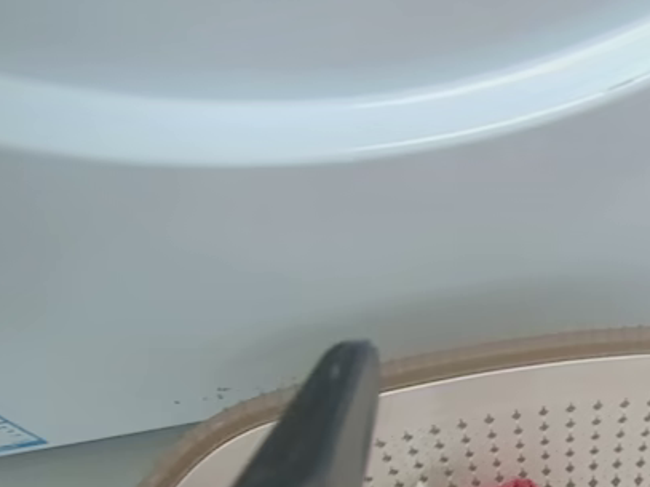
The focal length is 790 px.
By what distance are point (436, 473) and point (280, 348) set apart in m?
0.100

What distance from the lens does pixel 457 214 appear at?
321 mm

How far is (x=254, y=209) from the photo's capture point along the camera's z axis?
1.047 ft

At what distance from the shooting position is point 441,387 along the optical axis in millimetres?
340

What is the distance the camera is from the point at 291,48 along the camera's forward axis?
27.9 centimetres

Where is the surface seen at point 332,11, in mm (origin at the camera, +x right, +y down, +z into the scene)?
(4, -74, 267)

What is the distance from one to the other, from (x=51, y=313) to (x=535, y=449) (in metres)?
0.225

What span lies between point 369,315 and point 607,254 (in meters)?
0.117

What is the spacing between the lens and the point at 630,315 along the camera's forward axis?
39.2cm

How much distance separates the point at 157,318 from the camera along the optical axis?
38.2cm

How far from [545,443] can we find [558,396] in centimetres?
4.2

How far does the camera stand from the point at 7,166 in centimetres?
29.8

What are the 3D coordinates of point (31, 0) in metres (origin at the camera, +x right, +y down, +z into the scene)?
(-0.083, -0.071, 0.269)

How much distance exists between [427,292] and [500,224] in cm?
5.8

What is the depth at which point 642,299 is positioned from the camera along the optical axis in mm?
379

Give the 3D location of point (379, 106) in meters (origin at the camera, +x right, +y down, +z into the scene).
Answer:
(0.020, -0.049, 0.292)

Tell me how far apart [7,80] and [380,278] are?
154mm

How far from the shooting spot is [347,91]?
29.1 cm
